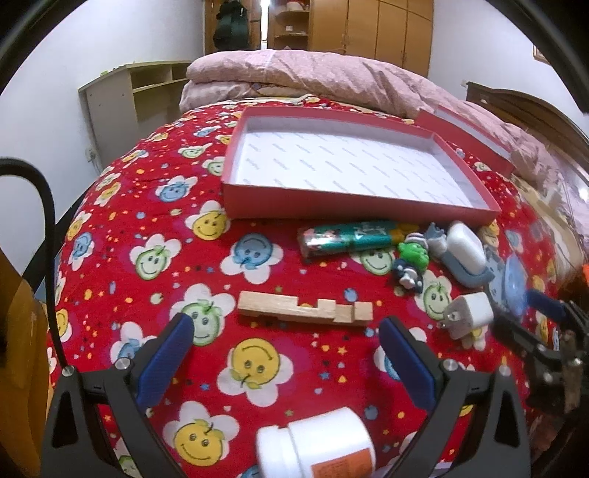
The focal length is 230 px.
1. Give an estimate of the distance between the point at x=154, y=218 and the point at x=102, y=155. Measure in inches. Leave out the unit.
57.2
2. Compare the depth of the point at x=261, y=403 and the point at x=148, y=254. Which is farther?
point at x=148, y=254
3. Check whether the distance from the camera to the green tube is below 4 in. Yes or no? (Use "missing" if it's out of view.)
No
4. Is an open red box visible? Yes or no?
Yes
